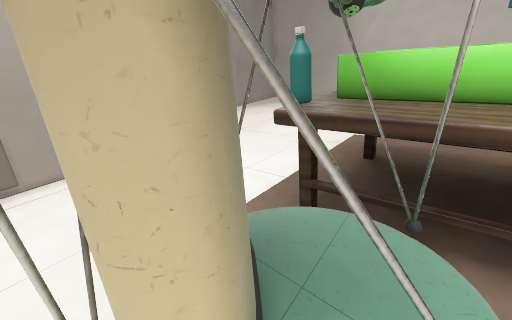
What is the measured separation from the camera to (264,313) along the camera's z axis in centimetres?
35.8

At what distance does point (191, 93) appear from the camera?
161 millimetres

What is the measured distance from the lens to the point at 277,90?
103 mm

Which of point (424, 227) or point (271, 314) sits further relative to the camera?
point (424, 227)

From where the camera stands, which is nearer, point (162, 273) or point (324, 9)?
point (162, 273)

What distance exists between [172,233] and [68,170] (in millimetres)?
74

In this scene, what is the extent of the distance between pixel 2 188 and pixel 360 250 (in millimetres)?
1563

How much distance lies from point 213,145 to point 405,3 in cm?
314.6

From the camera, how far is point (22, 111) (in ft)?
4.204

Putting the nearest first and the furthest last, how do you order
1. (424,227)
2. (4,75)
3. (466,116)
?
1. (466,116)
2. (424,227)
3. (4,75)

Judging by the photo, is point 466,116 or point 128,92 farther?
point 466,116

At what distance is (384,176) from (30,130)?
165.2 cm

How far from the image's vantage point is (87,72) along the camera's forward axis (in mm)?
143

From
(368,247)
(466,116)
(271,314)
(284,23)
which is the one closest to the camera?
(271,314)

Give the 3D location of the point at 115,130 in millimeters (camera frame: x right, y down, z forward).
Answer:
(-79, -16, 154)

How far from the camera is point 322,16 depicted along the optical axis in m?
3.102

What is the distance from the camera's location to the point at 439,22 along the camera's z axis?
2465 mm

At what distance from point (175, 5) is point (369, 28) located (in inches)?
126.59

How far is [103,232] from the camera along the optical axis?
17.9 cm

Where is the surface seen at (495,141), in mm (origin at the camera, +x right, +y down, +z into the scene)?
(458, -35, 527)

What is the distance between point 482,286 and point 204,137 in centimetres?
77.3

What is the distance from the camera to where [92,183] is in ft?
0.543

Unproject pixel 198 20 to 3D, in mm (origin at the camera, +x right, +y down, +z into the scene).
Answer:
(-33, -79, 156)
